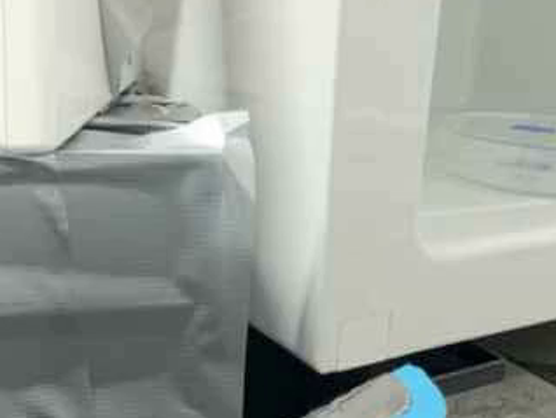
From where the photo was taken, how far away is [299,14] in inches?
7.50

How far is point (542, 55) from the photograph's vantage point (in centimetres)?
52.1

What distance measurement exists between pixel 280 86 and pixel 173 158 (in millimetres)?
41

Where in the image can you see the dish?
(553, 156)

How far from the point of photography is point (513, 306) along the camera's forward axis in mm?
233

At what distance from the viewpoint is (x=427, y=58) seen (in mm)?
190

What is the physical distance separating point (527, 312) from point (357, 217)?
8.2 centimetres

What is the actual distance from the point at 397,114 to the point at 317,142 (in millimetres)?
21

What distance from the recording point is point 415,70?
7.44 inches

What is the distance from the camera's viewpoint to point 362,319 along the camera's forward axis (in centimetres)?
20.0

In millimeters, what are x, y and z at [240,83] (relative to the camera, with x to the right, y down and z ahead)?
(-10, -35, 218)

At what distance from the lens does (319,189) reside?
0.618ft

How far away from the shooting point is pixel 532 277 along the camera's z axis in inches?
9.25

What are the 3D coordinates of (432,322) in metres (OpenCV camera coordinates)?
(0.044, 0.033, 0.215)
